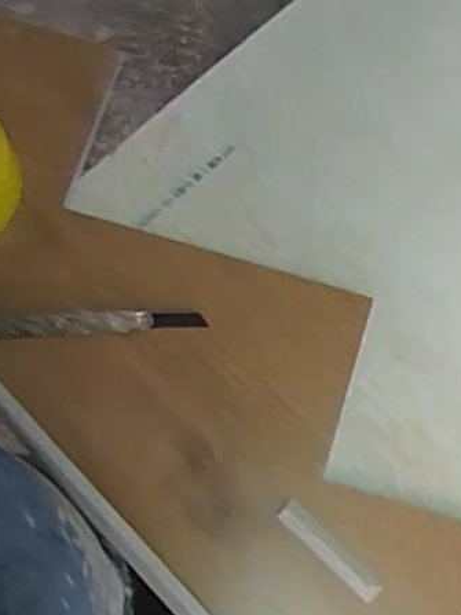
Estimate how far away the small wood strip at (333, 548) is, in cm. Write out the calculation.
Endpoints: (284, 506), (377, 597)
Real span ≈ 10.4 cm
Span in the image = √((377 − 284)² + (597 − 506)²) = 130 px
Focal length ≈ 770 px
Distance = focal length × real span / span in the image = 770 × 10.4 / 130 = 61.6 cm
